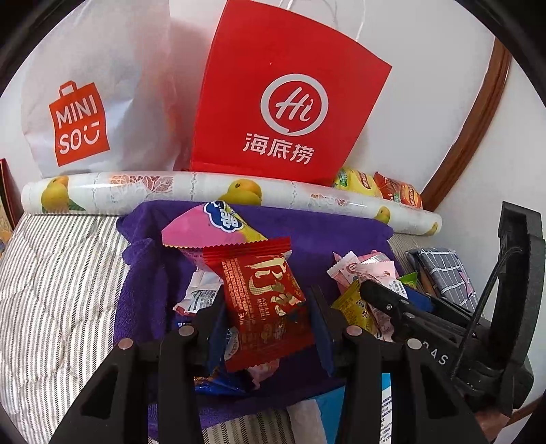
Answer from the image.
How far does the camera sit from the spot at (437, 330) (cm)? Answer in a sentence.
The camera sees the spot at (437, 330) at a depth of 8.4 cm.
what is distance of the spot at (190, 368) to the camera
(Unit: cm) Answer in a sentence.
From the lens, the spot at (190, 368) is about 6.1 cm away.
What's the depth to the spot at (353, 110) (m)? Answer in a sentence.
The spot at (353, 110) sits 0.228 m from the camera.
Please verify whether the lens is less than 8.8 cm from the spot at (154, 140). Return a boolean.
false
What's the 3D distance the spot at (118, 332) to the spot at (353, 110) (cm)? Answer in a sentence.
A straight line from the spot at (118, 332) to the spot at (353, 110) would be 34.3 cm long.
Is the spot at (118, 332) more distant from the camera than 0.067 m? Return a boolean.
true
